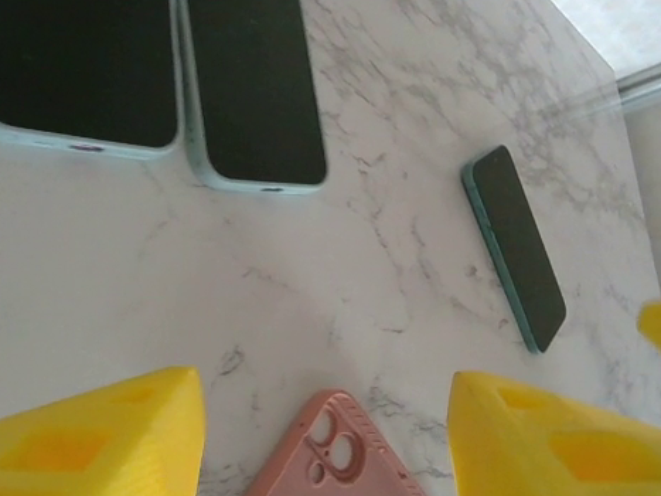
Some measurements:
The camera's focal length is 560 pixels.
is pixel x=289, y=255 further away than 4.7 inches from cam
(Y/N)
Y

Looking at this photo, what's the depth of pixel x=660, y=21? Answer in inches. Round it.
Approximately 26 inches.

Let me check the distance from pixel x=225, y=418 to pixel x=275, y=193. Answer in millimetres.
Roughly 100 millimetres in a straight line.

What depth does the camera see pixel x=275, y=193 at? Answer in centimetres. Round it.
25 centimetres, roughly.

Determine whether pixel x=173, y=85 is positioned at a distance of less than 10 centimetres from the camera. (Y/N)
N

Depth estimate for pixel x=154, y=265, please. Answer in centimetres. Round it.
20 centimetres or so.

